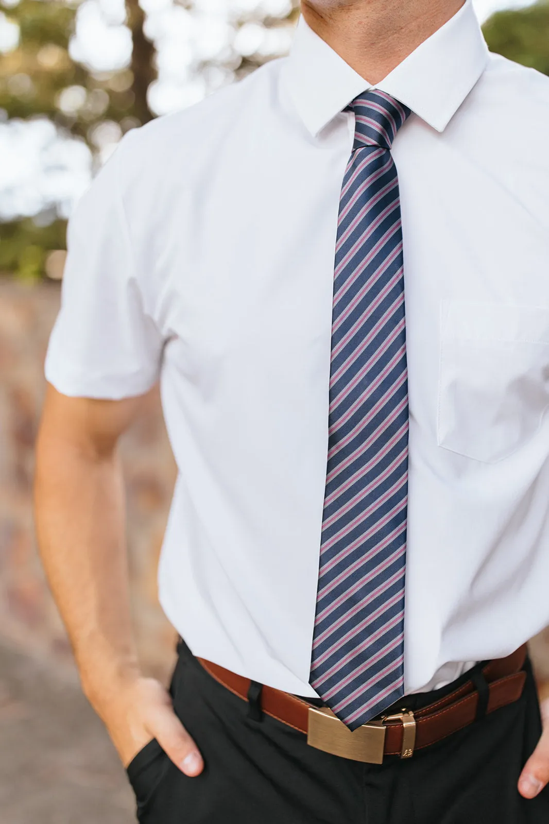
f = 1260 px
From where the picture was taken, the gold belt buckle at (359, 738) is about 1012 mm away.
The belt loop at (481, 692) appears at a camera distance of 1049 mm.
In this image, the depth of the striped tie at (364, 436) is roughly 970 mm.
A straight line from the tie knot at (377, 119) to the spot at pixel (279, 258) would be 132 mm long.
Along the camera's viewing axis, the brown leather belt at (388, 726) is 1012 mm out.
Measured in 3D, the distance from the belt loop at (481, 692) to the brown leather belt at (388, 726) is 91 mm.
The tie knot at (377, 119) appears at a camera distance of 986 mm.
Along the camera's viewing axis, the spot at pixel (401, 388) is 964 mm out.
